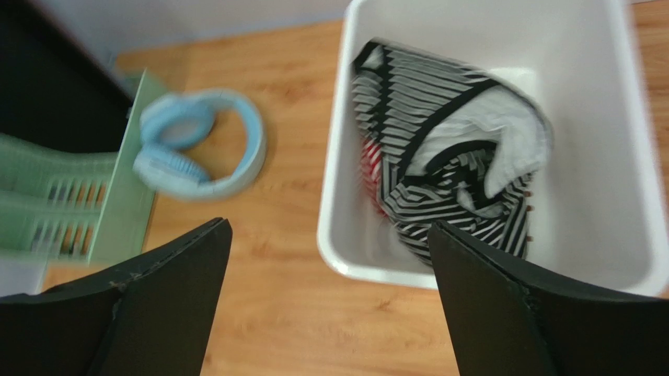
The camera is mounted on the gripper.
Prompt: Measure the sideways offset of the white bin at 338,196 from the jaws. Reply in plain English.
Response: Should be 0.9 centimetres to the right.

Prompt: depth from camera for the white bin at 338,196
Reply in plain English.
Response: 34.9 centimetres.

